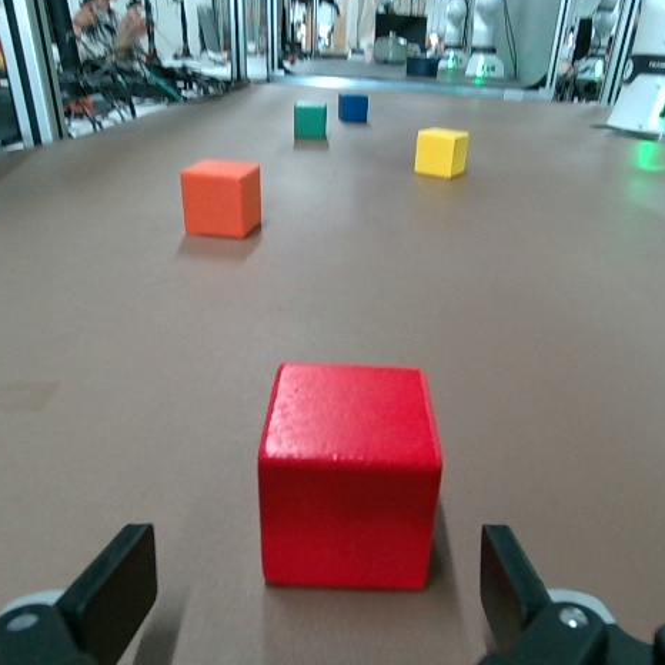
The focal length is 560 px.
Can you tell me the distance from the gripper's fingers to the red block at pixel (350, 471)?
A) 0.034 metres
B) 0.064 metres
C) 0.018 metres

A

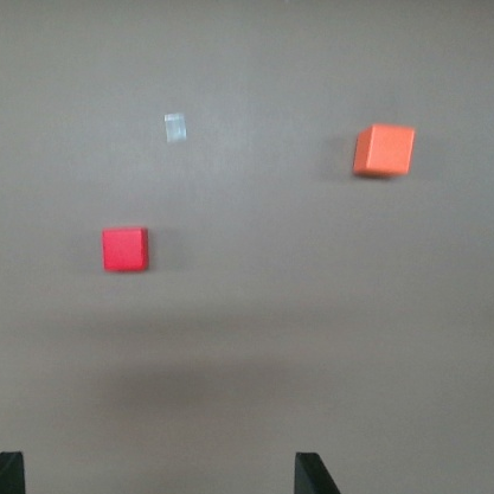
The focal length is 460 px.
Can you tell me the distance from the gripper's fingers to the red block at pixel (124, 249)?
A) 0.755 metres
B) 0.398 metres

B

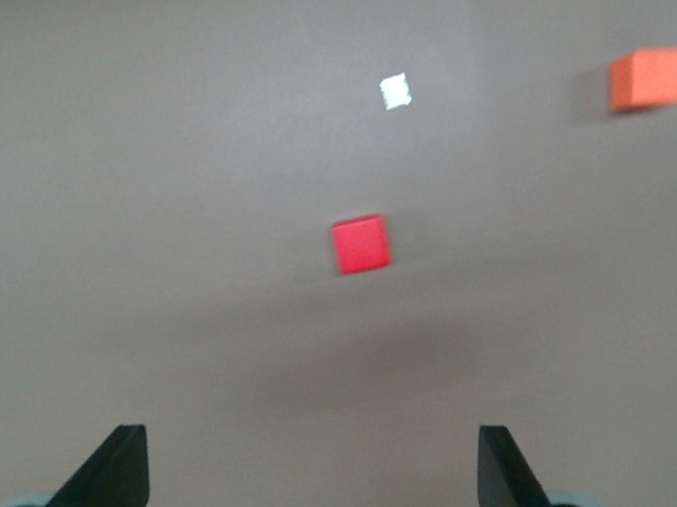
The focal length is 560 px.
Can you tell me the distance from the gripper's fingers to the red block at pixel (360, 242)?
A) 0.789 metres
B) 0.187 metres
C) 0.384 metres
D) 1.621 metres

C

